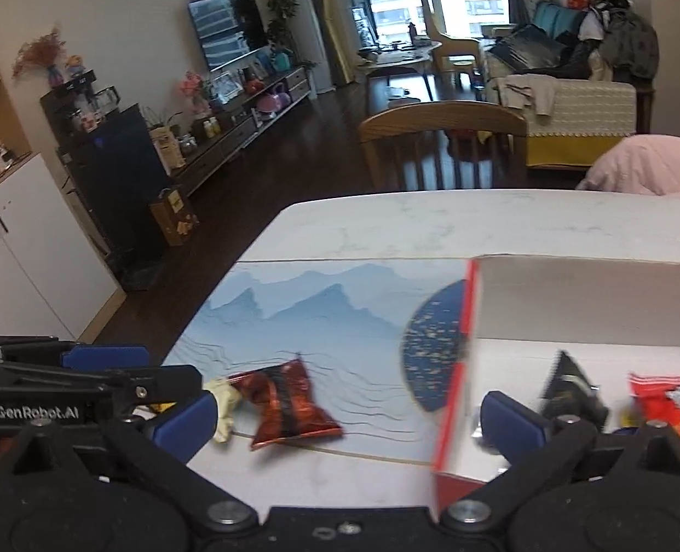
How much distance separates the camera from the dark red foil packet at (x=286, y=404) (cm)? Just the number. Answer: 35.9
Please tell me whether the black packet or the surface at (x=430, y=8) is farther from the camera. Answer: surface at (x=430, y=8)
